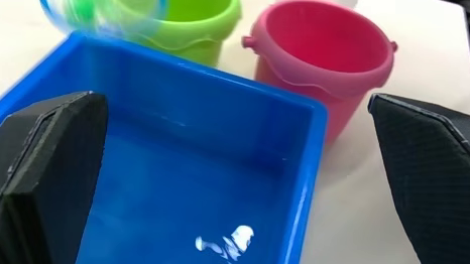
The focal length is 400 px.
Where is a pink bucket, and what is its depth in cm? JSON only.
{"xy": [322, 51], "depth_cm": 36.3}
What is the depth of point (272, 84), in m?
0.31
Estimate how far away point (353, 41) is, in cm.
35.7
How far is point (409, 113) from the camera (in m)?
0.08
